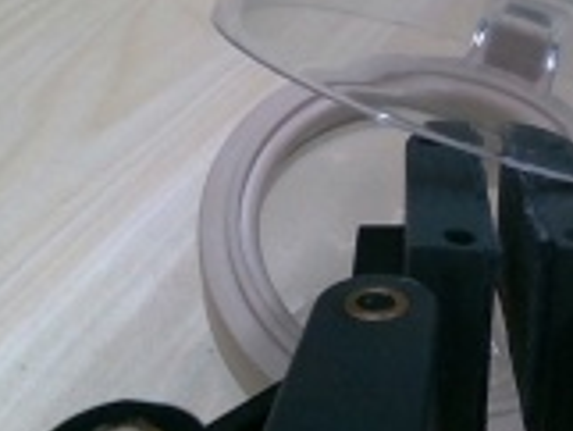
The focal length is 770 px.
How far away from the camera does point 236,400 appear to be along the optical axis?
0.684 ft

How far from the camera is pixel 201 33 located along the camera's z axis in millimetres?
286

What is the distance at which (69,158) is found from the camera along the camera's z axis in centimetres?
25.4

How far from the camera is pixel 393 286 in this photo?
0.07m

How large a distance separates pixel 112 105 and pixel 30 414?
0.10 metres

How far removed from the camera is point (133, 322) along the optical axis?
22.2cm

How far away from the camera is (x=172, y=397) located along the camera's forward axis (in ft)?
0.69

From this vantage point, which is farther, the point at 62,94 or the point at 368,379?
the point at 62,94

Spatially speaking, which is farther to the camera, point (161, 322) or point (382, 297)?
point (161, 322)

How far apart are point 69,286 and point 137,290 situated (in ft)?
0.06

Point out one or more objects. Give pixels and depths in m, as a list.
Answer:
- raised lid (500,30): 0.079 m

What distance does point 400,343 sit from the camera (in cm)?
6.8

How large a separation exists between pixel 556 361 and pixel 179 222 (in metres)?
0.17

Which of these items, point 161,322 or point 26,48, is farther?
point 26,48

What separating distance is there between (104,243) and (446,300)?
17.1 centimetres

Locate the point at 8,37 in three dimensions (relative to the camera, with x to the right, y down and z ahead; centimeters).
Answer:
(-9.3, -6.1, 28.3)

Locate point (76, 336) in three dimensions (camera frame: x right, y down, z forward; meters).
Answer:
(-0.054, 0.032, 0.220)

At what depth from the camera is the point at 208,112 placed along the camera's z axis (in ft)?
0.87
